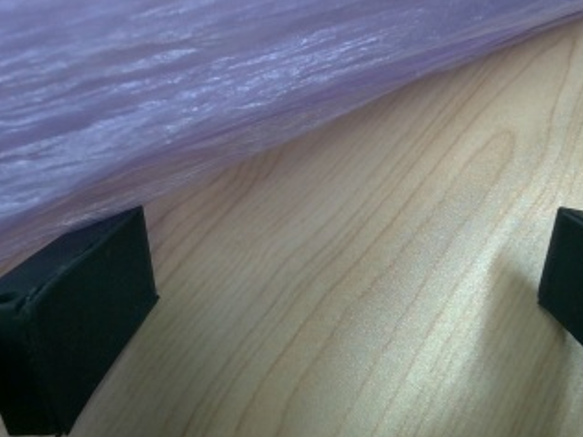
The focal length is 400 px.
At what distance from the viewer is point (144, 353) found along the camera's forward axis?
0.309ft

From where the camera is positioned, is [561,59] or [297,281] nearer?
[297,281]

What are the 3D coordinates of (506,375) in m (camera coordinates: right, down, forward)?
(0.049, 0.036, 0.088)

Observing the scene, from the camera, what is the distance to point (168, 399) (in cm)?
9.0

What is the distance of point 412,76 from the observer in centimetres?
12.2

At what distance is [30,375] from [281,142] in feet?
0.264

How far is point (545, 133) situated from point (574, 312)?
61mm

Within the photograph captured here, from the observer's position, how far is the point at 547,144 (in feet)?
0.365

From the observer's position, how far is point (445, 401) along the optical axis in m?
0.087

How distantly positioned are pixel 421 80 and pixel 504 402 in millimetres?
92

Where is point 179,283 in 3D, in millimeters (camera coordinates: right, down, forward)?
(-27, 16, 99)

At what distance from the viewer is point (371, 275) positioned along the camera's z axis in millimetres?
99

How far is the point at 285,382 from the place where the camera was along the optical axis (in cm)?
9.0

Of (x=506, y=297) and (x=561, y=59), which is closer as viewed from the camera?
(x=506, y=297)

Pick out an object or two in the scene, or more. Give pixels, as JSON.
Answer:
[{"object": "bag", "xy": [152, 87]}]

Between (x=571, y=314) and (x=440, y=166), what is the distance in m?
0.050

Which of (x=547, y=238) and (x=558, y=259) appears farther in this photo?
(x=547, y=238)

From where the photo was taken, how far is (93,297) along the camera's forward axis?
6.9 cm
